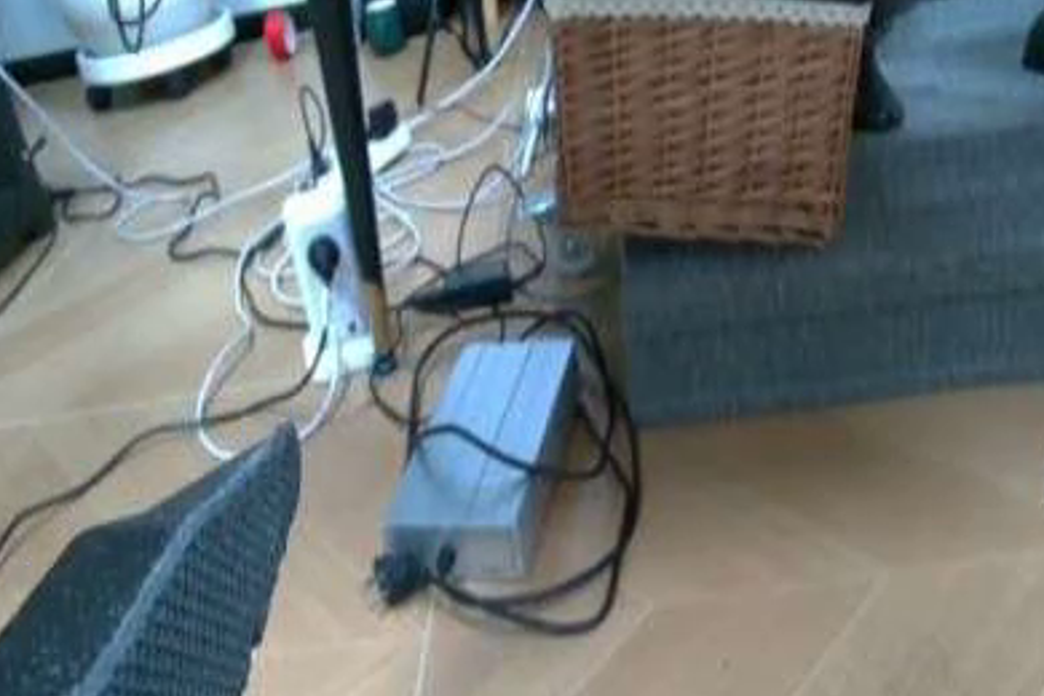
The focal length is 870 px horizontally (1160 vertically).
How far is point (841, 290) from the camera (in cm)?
86.6
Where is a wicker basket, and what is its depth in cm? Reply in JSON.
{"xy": [705, 103], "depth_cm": 84.4}
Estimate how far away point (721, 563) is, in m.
0.778
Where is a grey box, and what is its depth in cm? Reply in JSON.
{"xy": [461, 499], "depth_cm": 81.8}
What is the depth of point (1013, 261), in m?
0.848
